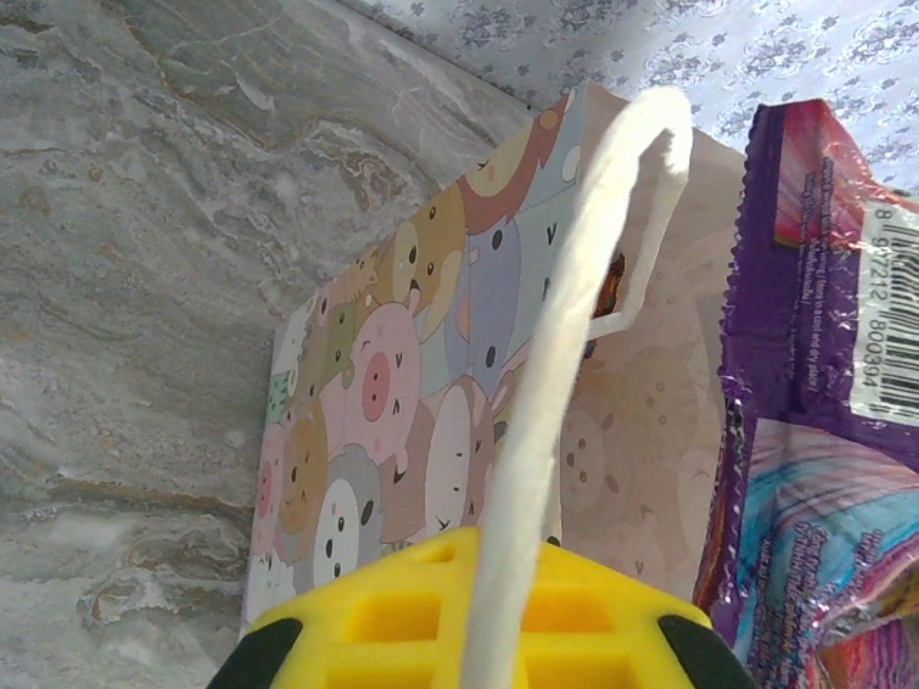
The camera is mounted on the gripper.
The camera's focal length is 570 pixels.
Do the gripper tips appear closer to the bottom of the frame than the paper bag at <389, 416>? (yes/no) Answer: yes
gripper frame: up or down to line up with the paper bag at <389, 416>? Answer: down
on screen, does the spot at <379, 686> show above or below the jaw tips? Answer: below
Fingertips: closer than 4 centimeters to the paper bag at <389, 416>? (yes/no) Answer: no
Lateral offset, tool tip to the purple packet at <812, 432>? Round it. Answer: right by 5 centimeters
